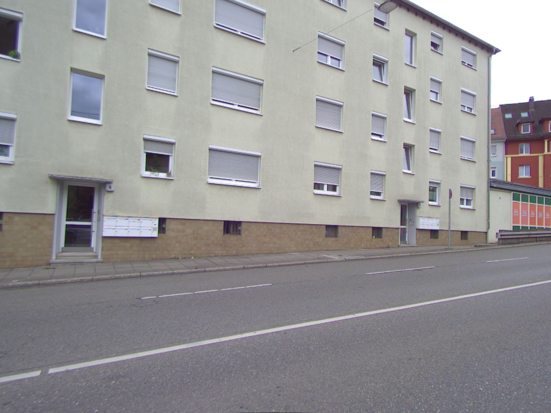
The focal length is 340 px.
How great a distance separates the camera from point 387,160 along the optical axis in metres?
17.7

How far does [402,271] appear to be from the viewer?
9.37 m

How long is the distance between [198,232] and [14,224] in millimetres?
5464

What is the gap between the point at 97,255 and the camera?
10.9 m

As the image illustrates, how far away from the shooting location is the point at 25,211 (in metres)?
10.00

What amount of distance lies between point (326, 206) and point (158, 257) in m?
7.63

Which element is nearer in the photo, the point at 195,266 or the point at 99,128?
the point at 195,266

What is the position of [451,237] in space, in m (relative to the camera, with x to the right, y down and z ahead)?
(10.58, 1.78, 20.37)

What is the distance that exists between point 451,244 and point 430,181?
11.8 feet

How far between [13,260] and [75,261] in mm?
1551

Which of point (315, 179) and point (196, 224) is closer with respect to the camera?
point (196, 224)

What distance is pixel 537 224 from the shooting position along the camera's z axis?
21.9 m

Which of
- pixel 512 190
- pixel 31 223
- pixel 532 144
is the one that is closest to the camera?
pixel 31 223

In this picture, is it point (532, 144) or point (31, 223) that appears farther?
point (532, 144)

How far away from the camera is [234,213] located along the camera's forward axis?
1326 centimetres

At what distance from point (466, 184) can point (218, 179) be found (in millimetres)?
16455

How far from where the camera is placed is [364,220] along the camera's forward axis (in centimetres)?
1672

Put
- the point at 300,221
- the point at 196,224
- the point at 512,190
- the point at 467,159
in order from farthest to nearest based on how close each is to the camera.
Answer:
the point at 512,190, the point at 467,159, the point at 300,221, the point at 196,224

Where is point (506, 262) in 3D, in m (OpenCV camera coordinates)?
(7.79, 1.82, 11.39)

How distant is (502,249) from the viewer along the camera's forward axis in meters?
16.5

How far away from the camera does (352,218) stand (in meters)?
16.3

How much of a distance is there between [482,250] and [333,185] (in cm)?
746

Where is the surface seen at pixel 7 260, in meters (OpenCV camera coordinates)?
(-7.71, 1.50, 9.75)
